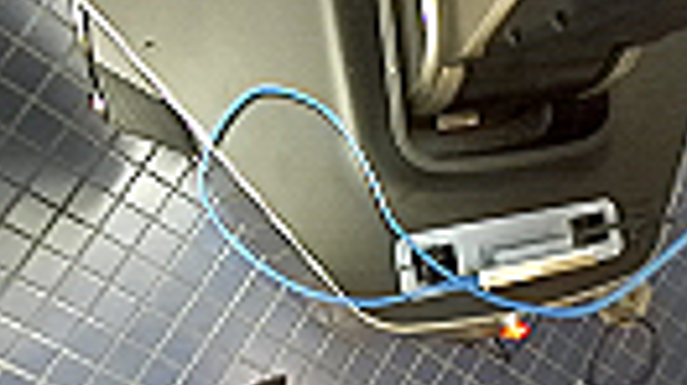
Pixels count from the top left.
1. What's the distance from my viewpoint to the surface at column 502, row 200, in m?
That's 0.408 m.
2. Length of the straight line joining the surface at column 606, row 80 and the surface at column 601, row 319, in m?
Around 0.614 m.
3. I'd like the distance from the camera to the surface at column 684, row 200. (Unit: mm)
Maybe 897 mm.
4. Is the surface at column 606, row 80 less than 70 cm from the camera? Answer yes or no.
Yes.
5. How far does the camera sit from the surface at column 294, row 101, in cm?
37.5 cm.
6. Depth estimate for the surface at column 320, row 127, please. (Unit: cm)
It's 37.9 cm away.
